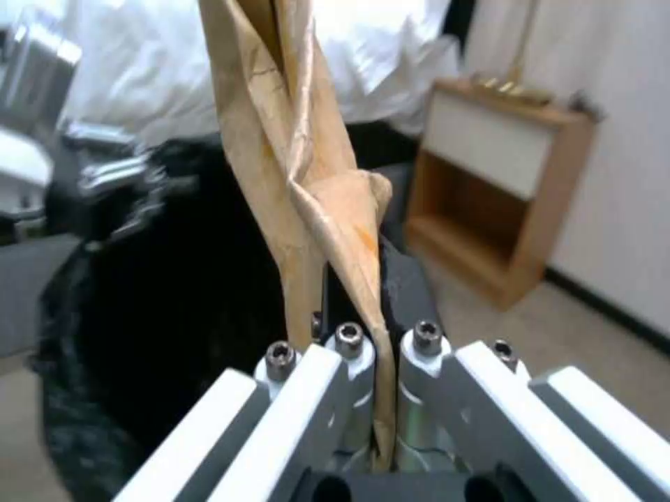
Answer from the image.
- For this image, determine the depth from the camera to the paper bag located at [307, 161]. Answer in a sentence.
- It's about 12.6cm away.
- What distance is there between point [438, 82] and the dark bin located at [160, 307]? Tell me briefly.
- Roughly 99.1cm.
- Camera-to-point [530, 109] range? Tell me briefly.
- Close to 89.1cm.
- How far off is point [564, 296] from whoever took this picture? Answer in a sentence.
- It's about 114.3cm away.
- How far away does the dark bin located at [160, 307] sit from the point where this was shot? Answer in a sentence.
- That's 29.7cm.
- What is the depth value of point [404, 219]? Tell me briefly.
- Maybe 135.0cm.
